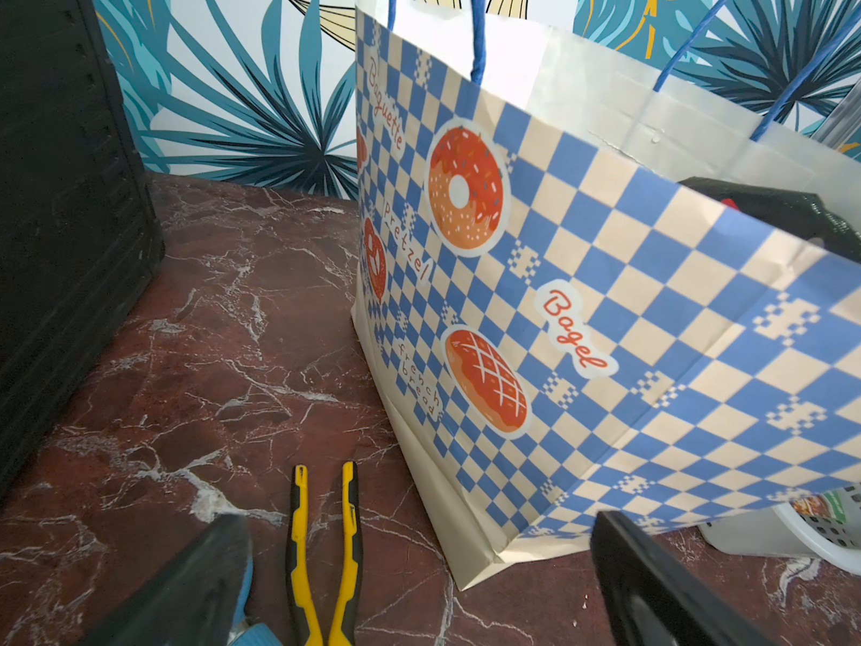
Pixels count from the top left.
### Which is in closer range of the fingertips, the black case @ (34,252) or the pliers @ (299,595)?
The pliers

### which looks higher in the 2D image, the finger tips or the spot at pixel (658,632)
The finger tips

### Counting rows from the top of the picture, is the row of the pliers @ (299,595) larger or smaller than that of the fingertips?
Larger

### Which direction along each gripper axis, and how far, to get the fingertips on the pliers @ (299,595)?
3.0 inches to the left, 6.4 inches down, 2.8 inches forward

